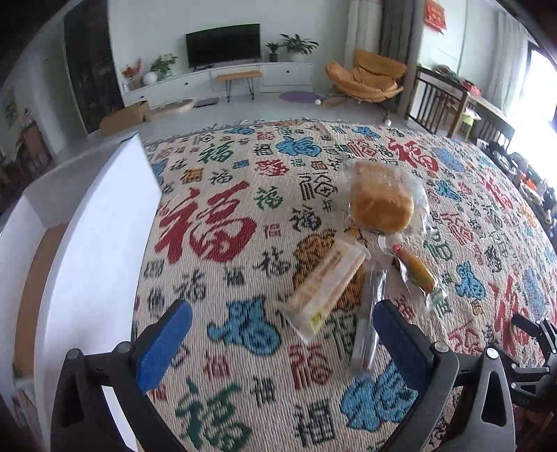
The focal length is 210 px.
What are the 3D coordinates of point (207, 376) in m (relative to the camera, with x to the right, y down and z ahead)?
(-0.060, 0.110, 0.139)

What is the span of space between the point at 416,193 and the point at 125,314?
1.063ft

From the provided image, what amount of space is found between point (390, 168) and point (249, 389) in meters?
0.269

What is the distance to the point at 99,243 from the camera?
12.7 cm

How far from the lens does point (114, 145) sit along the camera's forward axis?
168mm

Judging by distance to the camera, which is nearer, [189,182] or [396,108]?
[189,182]

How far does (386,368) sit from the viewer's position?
0.465ft

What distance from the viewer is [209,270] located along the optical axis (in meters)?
0.197

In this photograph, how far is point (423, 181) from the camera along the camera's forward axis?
0.298m

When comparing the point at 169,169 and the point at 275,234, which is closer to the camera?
the point at 275,234

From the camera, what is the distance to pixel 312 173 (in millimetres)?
289

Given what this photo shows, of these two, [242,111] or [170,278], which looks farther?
[242,111]

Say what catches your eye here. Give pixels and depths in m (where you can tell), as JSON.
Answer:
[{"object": "white box", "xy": [94, 243]}, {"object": "clear bag", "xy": [381, 201]}, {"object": "pale flat packet", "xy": [327, 282], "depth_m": 0.174}, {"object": "patterned cloth", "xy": [244, 222], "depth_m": 0.233}]

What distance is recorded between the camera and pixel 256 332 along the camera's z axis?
164mm

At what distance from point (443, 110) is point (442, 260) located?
6.960 feet

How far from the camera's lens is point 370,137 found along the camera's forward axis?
14.85 inches

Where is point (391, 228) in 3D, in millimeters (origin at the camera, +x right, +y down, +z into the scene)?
(120, -12, 212)

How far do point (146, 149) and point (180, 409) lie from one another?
1.465 ft
